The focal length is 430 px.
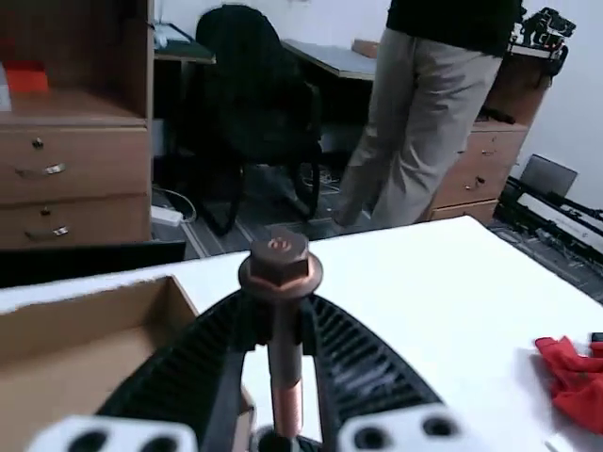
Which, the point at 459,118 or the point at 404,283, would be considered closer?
the point at 404,283

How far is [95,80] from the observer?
3.376ft

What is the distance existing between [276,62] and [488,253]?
43.77 inches

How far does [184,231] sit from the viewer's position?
133.1 centimetres

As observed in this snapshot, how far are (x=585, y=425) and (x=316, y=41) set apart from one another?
5.513ft

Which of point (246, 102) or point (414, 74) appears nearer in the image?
point (414, 74)

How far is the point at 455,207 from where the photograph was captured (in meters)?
1.608

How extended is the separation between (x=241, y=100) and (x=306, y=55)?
32.2cm

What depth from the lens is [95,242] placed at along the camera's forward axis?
99.8cm

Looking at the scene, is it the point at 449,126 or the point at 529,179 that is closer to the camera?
the point at 449,126

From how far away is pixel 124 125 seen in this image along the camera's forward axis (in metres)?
0.902

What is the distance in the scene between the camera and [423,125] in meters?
1.041

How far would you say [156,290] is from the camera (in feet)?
1.151

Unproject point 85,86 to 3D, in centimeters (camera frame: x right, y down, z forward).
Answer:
(-48.8, -31.7, 100.2)

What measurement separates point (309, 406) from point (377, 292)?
0.166 metres

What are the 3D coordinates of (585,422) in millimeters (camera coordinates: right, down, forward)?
(241, 166, 351)

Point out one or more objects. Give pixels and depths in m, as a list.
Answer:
- bolt (280,266): 0.107 m

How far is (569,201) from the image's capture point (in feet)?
5.870
